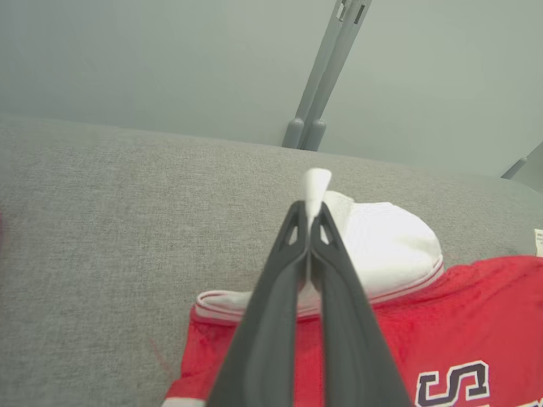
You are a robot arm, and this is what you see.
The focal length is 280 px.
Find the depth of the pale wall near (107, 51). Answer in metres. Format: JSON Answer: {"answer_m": 0.447}
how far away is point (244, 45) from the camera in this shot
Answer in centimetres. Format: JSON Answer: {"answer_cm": 48.1}
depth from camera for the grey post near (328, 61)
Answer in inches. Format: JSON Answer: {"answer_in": 20.6}
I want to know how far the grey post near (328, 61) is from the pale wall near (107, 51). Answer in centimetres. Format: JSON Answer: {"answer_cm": 38.2}
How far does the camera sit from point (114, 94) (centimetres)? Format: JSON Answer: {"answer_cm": 49.8}
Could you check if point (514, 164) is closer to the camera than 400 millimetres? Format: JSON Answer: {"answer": false}
